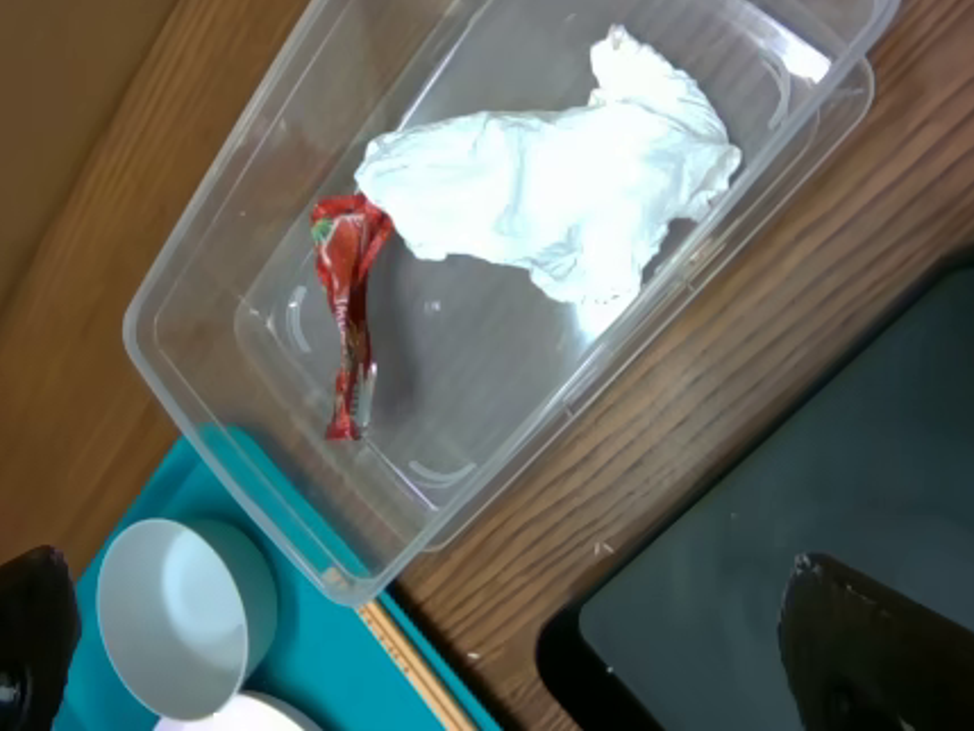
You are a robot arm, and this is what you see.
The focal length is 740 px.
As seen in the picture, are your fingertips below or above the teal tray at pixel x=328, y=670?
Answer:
In the picture, the fingertips are above the teal tray at pixel x=328, y=670.
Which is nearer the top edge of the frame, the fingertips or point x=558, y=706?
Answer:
The fingertips are nearer the top of the frame than point x=558, y=706.
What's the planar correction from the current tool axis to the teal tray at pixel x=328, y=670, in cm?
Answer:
It's 6.0 cm left and 30.7 cm down.
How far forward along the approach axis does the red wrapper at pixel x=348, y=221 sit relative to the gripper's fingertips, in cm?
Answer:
About 31.2 cm.
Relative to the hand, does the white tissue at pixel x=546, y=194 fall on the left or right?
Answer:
Looks like right.
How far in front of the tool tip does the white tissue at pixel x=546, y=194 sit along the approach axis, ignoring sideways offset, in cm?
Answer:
Something like 25.9 cm.
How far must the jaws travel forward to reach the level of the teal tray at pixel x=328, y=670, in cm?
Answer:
Something like 24.4 cm.
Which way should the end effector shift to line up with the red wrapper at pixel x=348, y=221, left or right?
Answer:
For the red wrapper at pixel x=348, y=221, it's left.
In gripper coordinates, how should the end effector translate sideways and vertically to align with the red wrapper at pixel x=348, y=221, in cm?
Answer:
You'd move 4.3 cm left and 4.6 cm down.
